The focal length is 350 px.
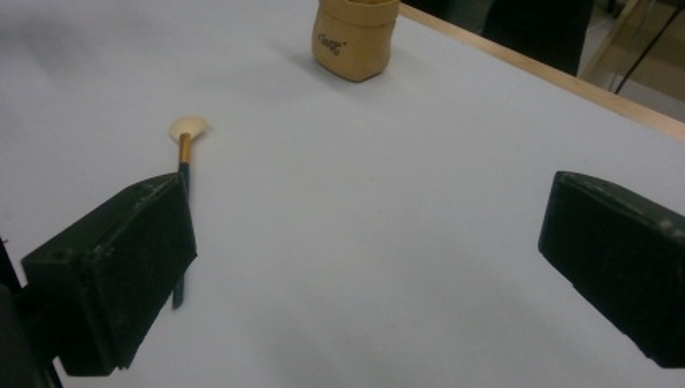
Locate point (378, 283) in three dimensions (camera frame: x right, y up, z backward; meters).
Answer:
(0.022, -0.052, -0.205)

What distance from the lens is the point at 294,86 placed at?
1.142ft

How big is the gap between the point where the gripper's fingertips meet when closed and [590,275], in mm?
59

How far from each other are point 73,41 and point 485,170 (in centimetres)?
43.4

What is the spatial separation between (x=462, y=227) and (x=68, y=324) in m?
0.225

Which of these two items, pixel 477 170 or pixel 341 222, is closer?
pixel 341 222

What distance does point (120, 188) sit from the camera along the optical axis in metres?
0.236

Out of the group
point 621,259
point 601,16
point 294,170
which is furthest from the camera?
point 601,16

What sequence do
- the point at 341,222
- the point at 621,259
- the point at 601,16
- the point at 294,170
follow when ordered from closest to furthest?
the point at 621,259 < the point at 341,222 < the point at 294,170 < the point at 601,16

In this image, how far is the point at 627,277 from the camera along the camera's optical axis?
0.223 ft

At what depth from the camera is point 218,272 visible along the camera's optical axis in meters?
0.201

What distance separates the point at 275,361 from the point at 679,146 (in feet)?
1.369

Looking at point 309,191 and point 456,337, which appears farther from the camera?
point 309,191

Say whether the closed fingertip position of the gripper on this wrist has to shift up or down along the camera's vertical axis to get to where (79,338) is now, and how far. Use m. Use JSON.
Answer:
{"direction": "down", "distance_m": 0.017}

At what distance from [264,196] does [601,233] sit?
0.203 metres

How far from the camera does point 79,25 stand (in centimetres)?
39.6

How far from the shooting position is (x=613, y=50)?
1.284 m

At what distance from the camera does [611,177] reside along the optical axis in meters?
0.295

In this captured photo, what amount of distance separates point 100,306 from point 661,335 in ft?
0.319

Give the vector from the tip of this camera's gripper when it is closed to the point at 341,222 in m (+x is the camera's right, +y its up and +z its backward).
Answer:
(-0.009, -0.012, -0.122)

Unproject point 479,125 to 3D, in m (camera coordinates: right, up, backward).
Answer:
(0.129, 0.065, -0.331)

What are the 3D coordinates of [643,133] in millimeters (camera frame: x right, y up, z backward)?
(303, 61, -350)

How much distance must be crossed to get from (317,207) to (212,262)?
0.249 ft

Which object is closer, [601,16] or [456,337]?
[456,337]

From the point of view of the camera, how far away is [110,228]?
6.1 cm

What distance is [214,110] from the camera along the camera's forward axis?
307 millimetres

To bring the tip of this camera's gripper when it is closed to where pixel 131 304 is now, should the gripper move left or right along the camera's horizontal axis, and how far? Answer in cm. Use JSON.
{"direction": "left", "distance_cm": 4.7}
